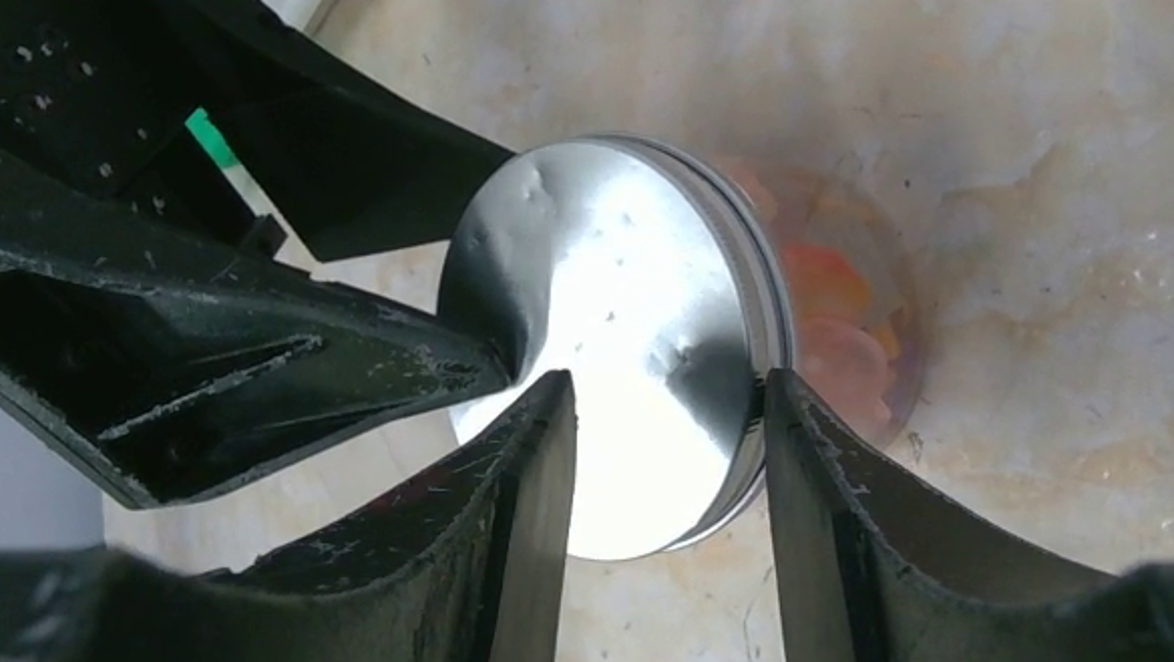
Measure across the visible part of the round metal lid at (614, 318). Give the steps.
True size ≈ 7.7 cm
Endpoints: (591, 137), (646, 554)
Apparent size = √((646 − 591)² + (554 − 137)²) = 421 px
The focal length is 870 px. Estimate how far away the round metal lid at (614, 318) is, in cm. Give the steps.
Depth = focal length × true size ÷ apparent size = 870 × 7.7 ÷ 421 = 15.9 cm
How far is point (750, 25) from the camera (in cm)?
22.5
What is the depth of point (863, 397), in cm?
19.2
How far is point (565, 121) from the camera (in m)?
0.279
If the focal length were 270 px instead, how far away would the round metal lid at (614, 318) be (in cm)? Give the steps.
Depth = focal length × true size ÷ apparent size = 270 × 7.7 ÷ 421 = 4.9 cm
